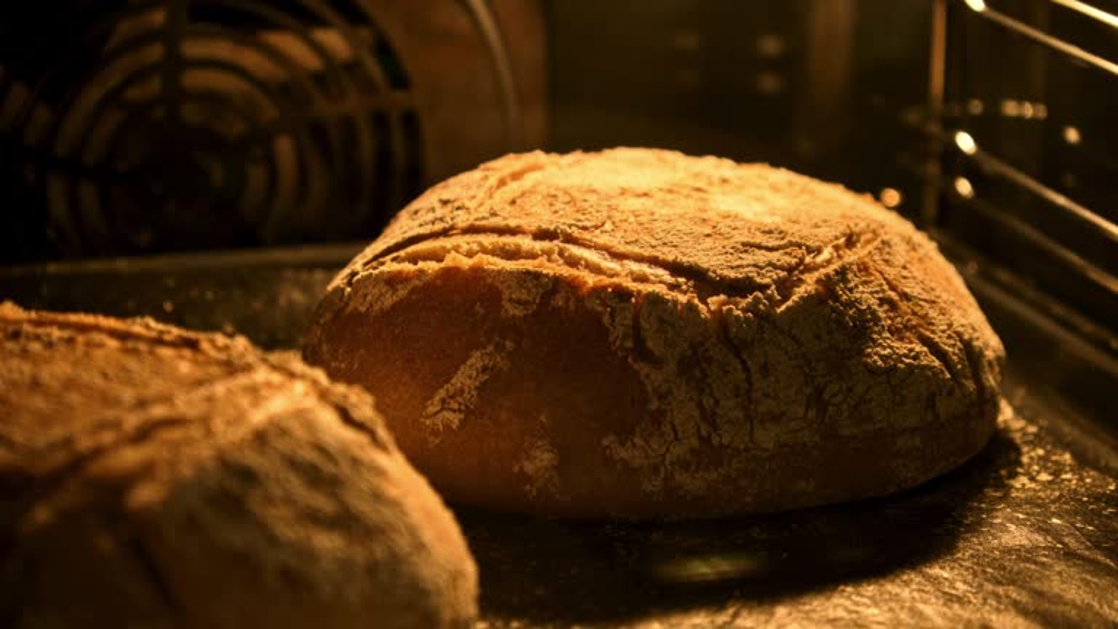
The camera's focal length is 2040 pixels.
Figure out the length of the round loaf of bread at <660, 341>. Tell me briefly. Roughly 230 mm.
